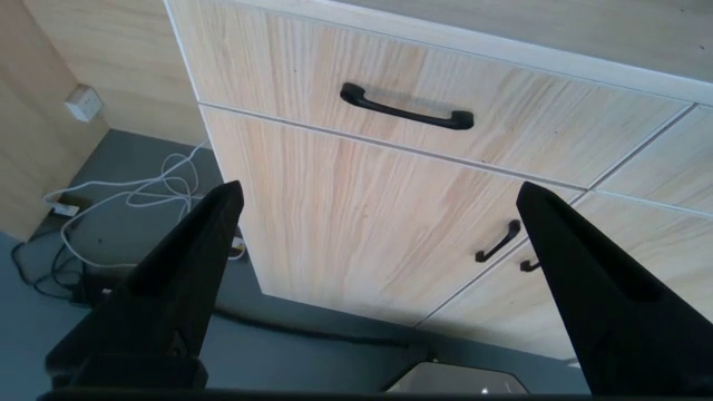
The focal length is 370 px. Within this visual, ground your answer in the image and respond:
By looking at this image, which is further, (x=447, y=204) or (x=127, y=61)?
(x=127, y=61)

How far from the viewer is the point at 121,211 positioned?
1072 mm

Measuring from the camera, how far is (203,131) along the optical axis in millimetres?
1120

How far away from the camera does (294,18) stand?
29.0 centimetres

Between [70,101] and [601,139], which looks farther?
[70,101]

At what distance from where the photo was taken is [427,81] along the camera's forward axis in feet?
1.052

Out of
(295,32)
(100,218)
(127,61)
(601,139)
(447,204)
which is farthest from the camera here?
(100,218)

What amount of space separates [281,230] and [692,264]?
598 millimetres

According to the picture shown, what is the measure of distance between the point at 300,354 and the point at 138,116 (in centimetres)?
85.8

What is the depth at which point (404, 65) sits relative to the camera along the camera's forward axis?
31.0 centimetres

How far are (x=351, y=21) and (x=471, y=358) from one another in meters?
0.985

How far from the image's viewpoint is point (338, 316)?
1017mm

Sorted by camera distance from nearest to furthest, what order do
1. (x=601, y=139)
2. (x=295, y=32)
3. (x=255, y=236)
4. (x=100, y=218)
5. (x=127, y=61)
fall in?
(x=295, y=32), (x=601, y=139), (x=255, y=236), (x=127, y=61), (x=100, y=218)

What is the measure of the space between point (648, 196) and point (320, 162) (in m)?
0.365

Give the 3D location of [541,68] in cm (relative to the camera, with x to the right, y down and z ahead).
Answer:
(14.8, -10.7, 29.0)

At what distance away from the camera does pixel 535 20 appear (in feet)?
0.930

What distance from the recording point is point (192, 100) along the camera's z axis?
39.51 inches

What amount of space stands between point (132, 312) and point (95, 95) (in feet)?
4.184

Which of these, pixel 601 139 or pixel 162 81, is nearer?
pixel 601 139

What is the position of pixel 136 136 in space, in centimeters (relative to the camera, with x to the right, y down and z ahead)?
(-70.5, -21.7, 118.8)

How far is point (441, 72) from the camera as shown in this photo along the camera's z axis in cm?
31.0

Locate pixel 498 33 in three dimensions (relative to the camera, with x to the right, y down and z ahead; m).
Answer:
(0.108, -0.127, 0.274)

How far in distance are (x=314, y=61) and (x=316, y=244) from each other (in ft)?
1.250
